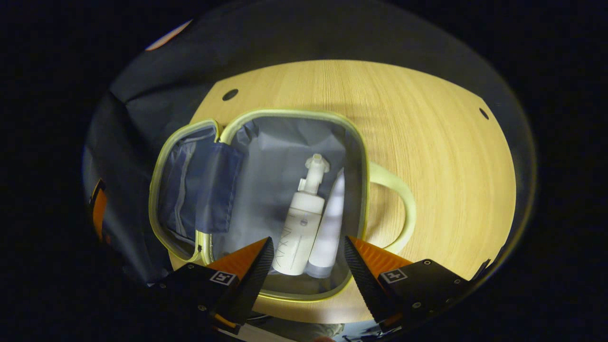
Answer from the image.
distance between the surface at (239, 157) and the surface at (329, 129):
15.4 centimetres
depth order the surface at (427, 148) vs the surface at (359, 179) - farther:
The surface at (427, 148)
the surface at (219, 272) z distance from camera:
6.6 centimetres
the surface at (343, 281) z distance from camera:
13.3 centimetres
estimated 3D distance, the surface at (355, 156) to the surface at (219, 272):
20.1 centimetres
